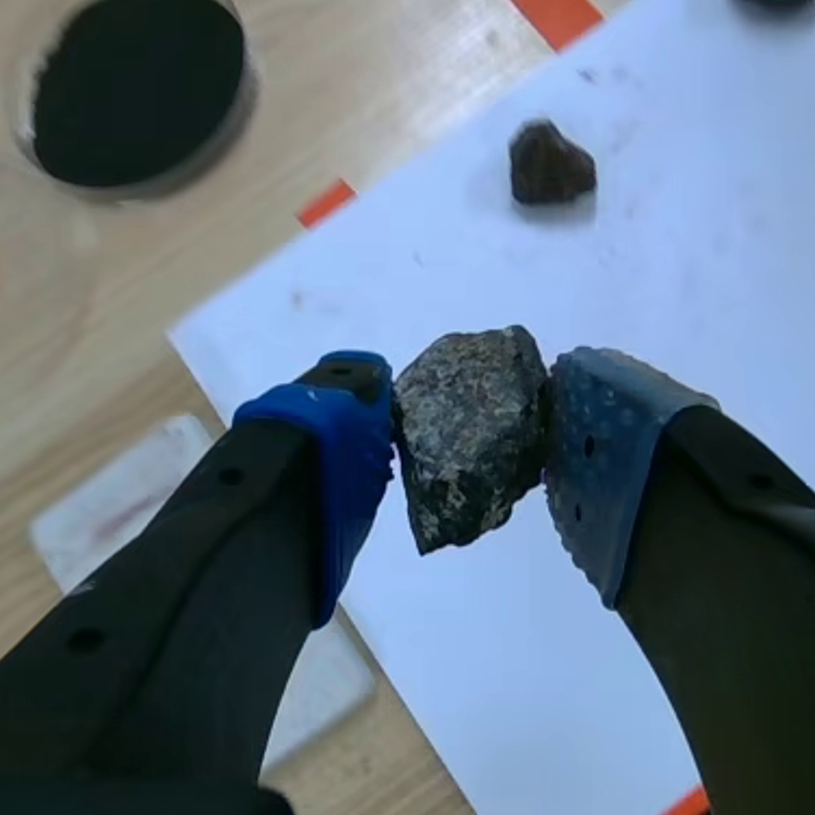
Input: Where along the depth axis is the white paper sheet @ x=781, y=272, counting from the camera?
1: 25.7 centimeters
2: 45.9 centimeters
3: 82.0 centimeters
Output: 1: 25.7 centimeters
Input: Is the grey speckled mineral @ x=469, y=421's width under 4 centimeters?
1: Yes
2: No
Output: 1: Yes
Input: Depth to the white streak plate @ x=122, y=499, please.
1: 25.8 centimeters
2: 56.1 centimeters
Output: 1: 25.8 centimeters
